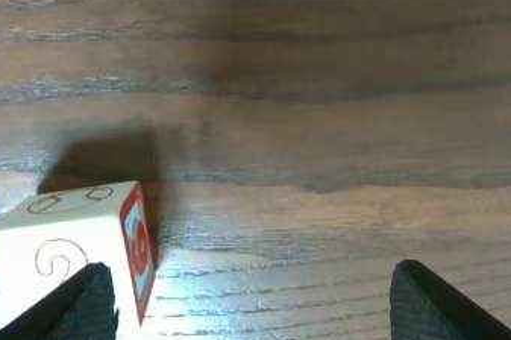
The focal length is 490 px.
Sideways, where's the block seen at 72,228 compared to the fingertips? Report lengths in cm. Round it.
4 cm left.
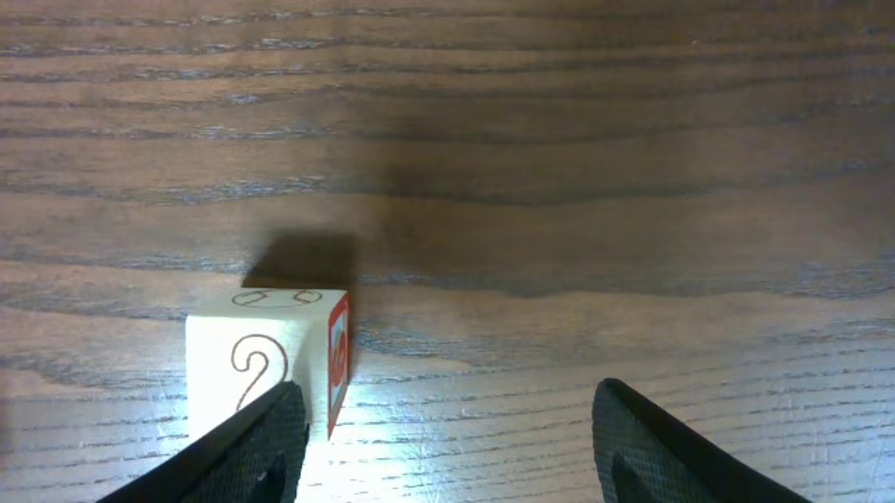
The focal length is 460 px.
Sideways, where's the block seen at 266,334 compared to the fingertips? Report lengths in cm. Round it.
4 cm left.
